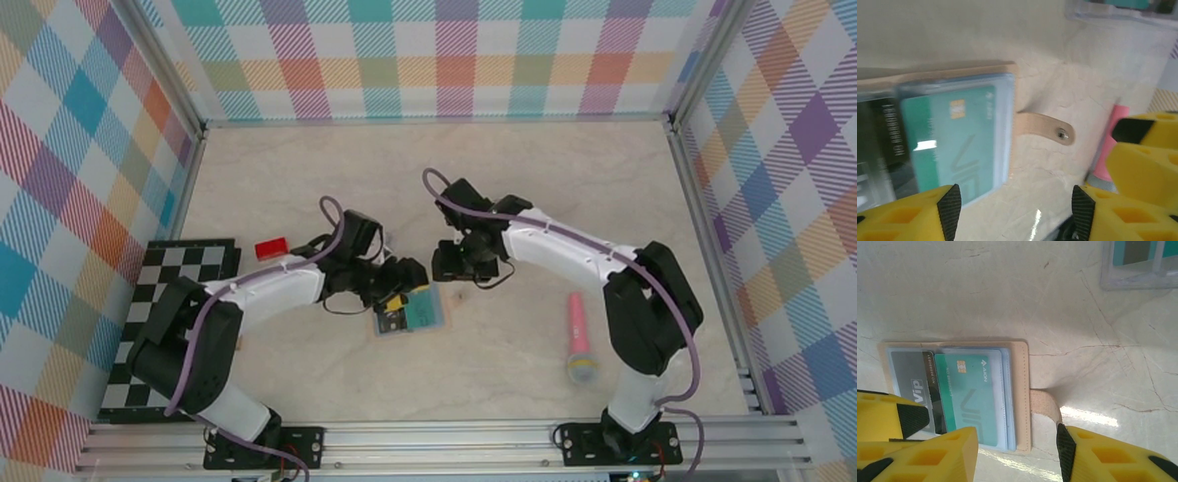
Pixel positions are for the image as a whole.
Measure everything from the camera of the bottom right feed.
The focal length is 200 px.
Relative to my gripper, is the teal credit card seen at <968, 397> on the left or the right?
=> left
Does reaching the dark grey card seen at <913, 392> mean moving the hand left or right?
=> left
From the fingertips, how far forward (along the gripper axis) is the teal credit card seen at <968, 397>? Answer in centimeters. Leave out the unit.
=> 7.6
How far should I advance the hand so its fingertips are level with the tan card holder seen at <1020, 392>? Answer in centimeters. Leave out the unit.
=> 7.4
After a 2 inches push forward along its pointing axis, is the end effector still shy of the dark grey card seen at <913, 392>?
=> yes
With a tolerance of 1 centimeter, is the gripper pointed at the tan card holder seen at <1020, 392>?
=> no
